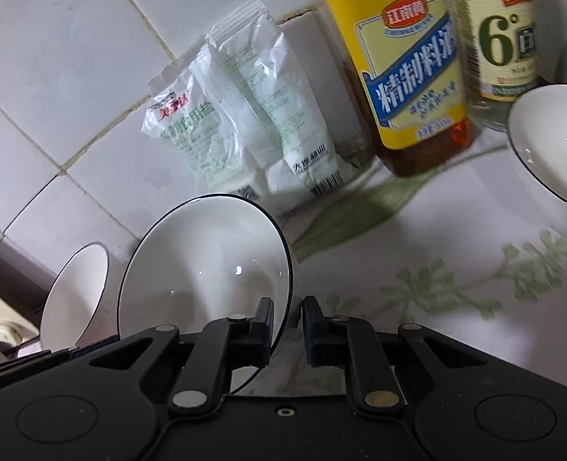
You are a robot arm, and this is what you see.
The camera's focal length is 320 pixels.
**Distance of the cooking-wine bottle at <403, 51> from the lens in millimeters? No need to be exact. Say it as you would aloud.**
One hundred fifty-eight millimetres.

**In this image, which is closer: point <360, 181> or point <484, 274>?**
Point <484, 274>.

**How far off is point <156, 271> from whoever took this picture in millimeters? No need to be exact. Say it as you would aloud.**
One hundred eighty-four millimetres.

**How far are point <21, 116> and the vinegar bottle at <499, 30> from each other in millimeters? No need to be exact. Say it as you would aloud.**
Three hundred seventy millimetres.

**Quick check: how far is point <183, 250> from the cooking-wine bottle at <403, 51> in millimeters? No need to be exact. Say it as you would aloud.**
One hundred seventy-five millimetres.

**How much distance separates the camera from the vinegar bottle at <499, 30> in millimeters? No need to be exact. Say it as you would aloud.**
One hundred forty-seven millimetres.

**I want to know how far point <183, 250> is from the camera. Report lengths in millimeters. No need to be exact. Say it as you would aloud.**
One hundred eighty-nine millimetres.

**Which has more distance from the camera: point <21, 116> or point <106, 27>?**
Point <21, 116>.

